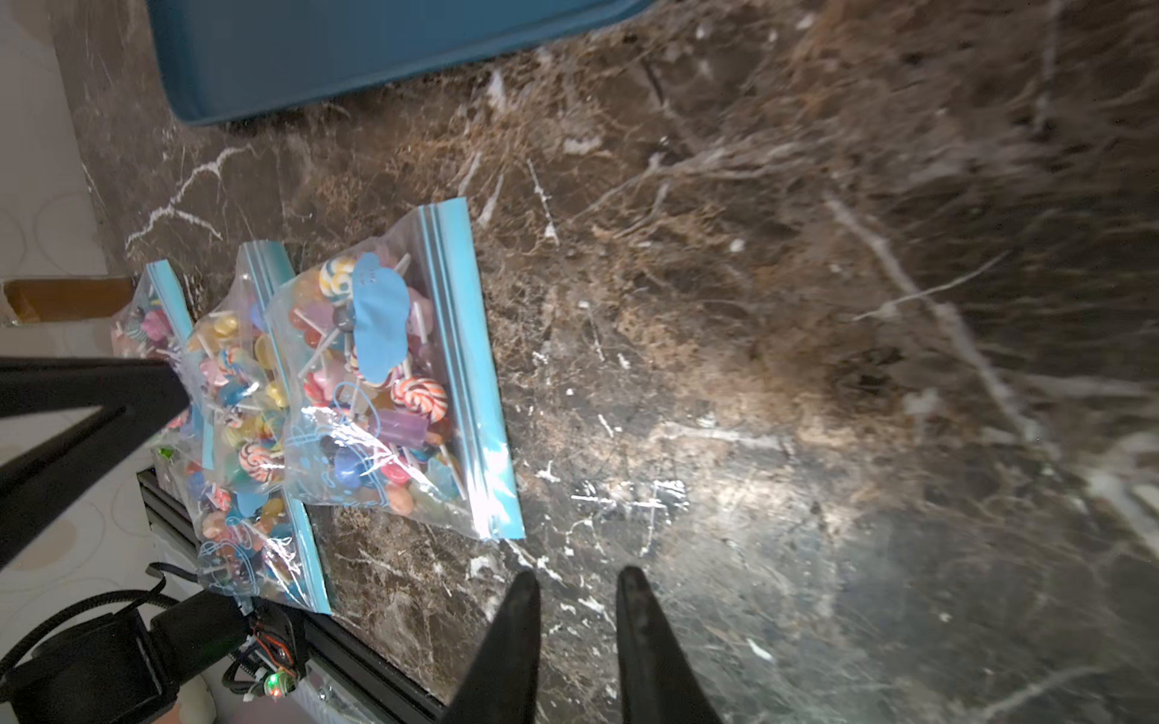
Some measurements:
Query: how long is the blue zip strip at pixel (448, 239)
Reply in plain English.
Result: At its longest, the blue zip strip at pixel (448, 239) measures roughly 15.8 centimetres.
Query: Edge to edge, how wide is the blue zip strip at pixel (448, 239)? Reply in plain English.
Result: The true width of the blue zip strip at pixel (448, 239) is 2.2 centimetres.
